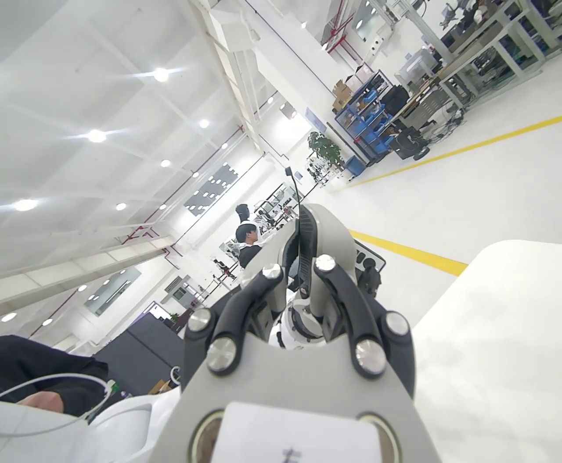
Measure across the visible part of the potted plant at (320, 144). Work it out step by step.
Real span ~ 120.1 cm
Endpoints: (308, 136), (341, 160)
Span in pixels = sqrt((341 - 308)**2 + (160 - 136)**2) = 41 px
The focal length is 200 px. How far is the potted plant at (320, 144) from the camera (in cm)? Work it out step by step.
Depth = focal length * real span / span in pixels = 200 * 120.1 / 41 = 585.9 cm
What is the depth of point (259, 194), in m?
7.347
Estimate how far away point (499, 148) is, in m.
1.787
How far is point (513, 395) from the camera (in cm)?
25.6
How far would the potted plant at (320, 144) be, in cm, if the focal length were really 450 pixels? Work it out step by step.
Depth = focal length * real span / span in pixels = 450 * 120.1 / 41 = 1318.2 cm
